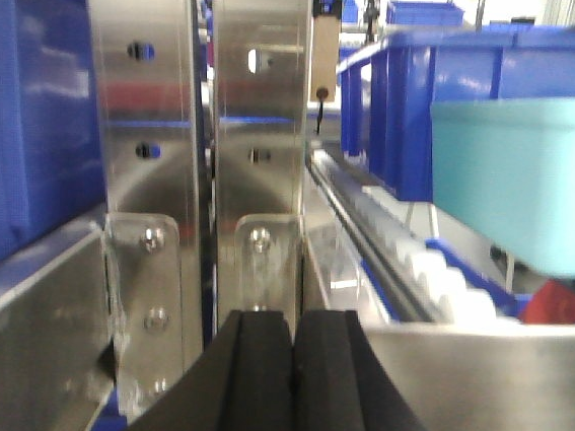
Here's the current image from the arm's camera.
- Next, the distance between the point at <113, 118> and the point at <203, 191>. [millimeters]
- 59mm
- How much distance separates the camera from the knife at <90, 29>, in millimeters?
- not in this picture
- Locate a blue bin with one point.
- <532, 181>
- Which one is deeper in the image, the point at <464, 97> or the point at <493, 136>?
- the point at <464, 97>
